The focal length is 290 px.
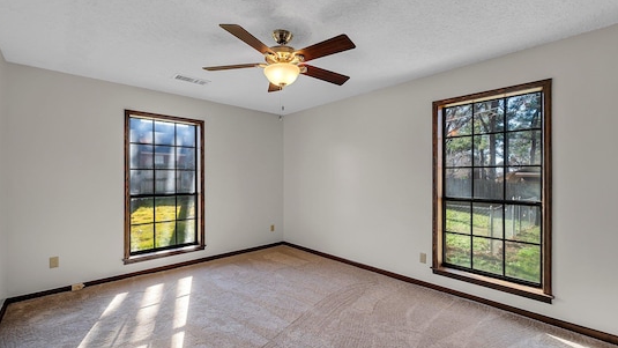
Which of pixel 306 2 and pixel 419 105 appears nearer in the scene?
pixel 306 2

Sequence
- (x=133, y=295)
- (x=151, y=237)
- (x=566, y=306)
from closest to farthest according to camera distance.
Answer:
(x=566, y=306) → (x=133, y=295) → (x=151, y=237)

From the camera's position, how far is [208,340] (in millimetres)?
2349

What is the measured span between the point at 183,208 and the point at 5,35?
264 cm

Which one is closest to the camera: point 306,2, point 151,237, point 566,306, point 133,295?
point 306,2

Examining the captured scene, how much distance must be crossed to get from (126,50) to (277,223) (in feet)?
12.0

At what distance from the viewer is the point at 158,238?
4.14 metres

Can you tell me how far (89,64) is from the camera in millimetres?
3118

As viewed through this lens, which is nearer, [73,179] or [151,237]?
[73,179]

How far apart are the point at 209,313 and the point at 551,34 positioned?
13.0 feet

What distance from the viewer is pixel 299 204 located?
529 centimetres

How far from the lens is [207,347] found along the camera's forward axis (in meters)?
2.25

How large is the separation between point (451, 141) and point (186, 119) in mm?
3588

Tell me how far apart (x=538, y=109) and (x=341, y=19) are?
213 cm

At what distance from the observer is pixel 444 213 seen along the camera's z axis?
3.50 metres

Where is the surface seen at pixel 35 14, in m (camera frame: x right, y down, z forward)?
(-2.05, -1.19, 2.20)

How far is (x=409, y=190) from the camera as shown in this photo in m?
3.70

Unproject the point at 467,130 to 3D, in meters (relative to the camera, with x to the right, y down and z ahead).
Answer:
(1.78, -0.49, 3.37)

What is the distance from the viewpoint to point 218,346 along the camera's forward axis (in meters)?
2.27

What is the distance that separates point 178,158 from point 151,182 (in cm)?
51

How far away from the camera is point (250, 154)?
5.11 m

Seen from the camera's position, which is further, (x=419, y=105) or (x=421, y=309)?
(x=419, y=105)

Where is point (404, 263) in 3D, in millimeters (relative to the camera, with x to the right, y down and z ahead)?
(1218, 1140, 3732)
